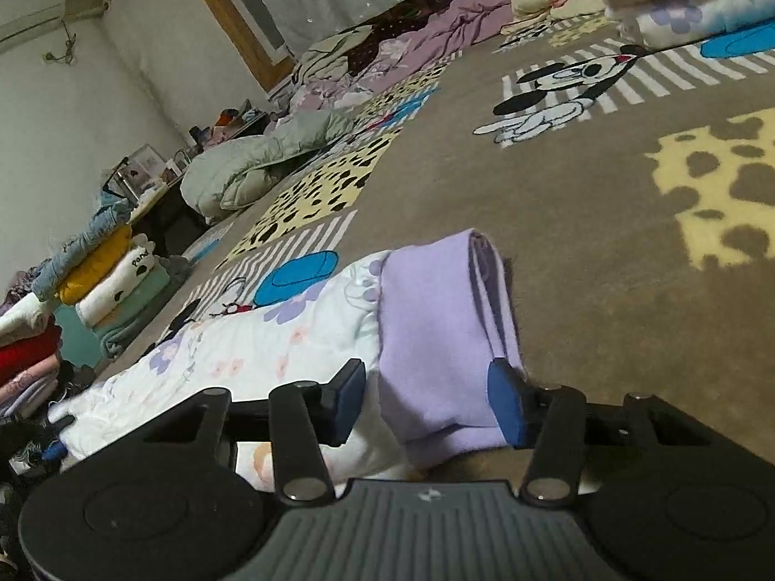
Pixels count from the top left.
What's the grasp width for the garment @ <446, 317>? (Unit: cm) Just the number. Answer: 5.8
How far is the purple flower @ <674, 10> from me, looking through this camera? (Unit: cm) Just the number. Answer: 30.3
